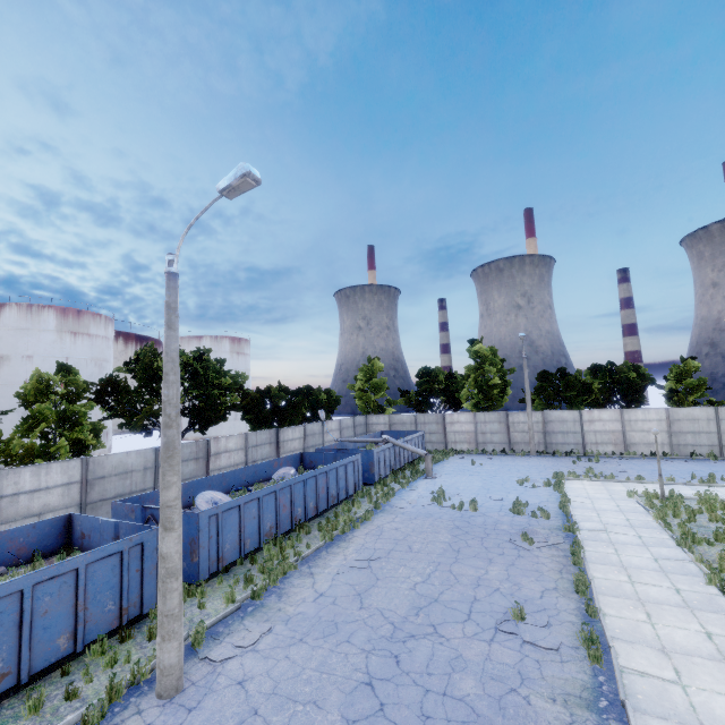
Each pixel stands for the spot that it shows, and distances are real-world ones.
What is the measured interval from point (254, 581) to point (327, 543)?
349cm

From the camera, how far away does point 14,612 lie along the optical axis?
730 cm

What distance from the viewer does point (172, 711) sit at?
6.73 metres

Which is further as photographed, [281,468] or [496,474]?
[496,474]

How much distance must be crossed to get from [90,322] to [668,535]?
5342cm

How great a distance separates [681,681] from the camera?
22.6ft

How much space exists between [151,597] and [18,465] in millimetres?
12794

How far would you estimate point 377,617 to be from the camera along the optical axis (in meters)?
9.30

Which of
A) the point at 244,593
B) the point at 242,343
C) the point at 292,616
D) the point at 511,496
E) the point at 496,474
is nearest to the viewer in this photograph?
the point at 292,616

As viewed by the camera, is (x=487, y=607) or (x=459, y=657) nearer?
(x=459, y=657)

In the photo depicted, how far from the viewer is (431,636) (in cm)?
850

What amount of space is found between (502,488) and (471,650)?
14.3 m

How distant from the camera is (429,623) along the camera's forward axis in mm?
8969

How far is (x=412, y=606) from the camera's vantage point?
973 centimetres

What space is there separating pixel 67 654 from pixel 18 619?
1.49 m

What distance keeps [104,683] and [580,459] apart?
29806 mm

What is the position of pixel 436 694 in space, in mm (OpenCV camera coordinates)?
(1398, 6266, 6832)

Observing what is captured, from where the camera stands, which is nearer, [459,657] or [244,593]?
[459,657]

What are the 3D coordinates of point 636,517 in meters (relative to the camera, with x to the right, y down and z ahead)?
(11.73, 6.63, 15.55)

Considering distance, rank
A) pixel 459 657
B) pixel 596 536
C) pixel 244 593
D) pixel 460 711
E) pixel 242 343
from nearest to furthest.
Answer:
1. pixel 460 711
2. pixel 459 657
3. pixel 244 593
4. pixel 596 536
5. pixel 242 343

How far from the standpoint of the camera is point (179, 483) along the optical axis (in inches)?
299

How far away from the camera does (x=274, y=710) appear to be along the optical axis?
6648 millimetres

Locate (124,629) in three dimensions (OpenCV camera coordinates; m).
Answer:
(-5.79, 6.47, 8.80)
